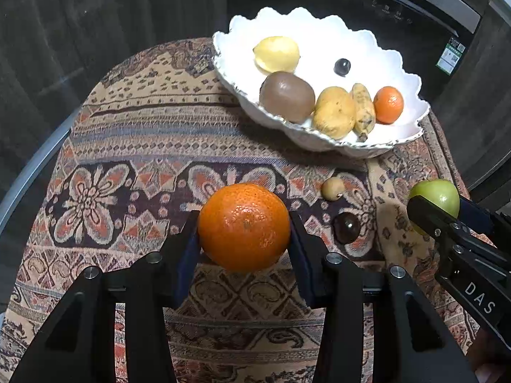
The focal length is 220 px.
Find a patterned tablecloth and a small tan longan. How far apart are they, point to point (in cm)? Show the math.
Patterned tablecloth: at (131, 146), depth ≈ 23.2 cm
Small tan longan: at (332, 189), depth ≈ 19.4 cm
Offset across the image ≈ 21.6 cm
Depth offset = 23.2 - 19.4 = 3.8 cm
Distance = √(offset across the image² + depth offset²) = √(21.6² + 3.8²) = 21.9 cm
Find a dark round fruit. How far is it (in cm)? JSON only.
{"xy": [346, 228], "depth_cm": 17.1}
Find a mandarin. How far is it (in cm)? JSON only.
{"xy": [243, 227], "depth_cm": 9.1}
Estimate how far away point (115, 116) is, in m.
0.256
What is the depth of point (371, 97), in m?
0.276
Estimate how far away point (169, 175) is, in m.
0.213
